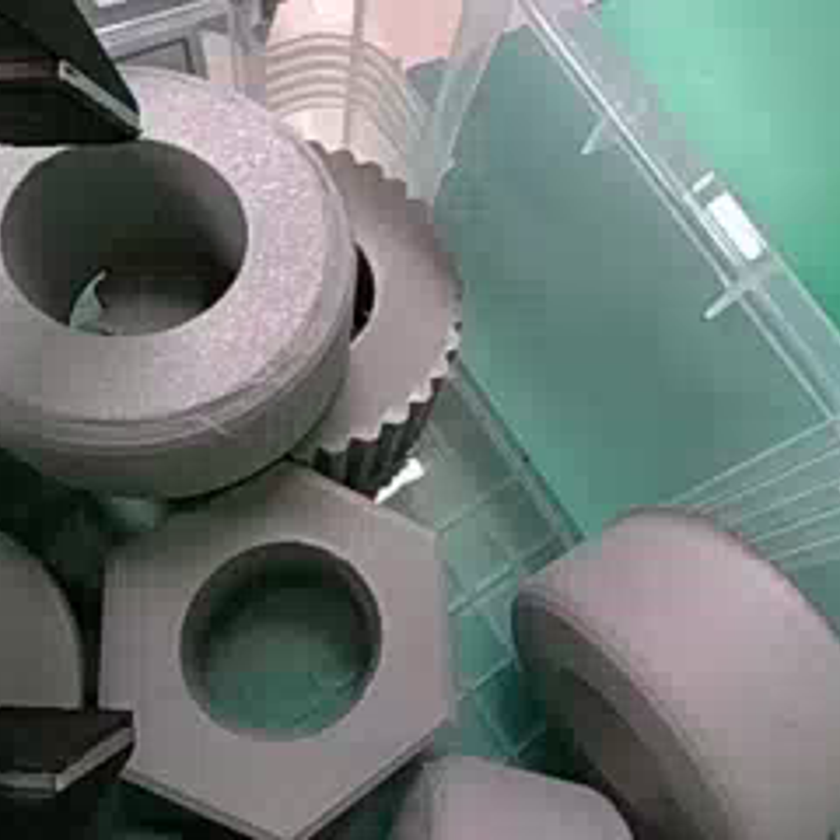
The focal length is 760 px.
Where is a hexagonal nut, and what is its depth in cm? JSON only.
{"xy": [271, 782], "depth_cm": 18.0}
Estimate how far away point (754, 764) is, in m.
0.164
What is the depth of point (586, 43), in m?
0.167
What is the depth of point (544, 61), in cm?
17.3
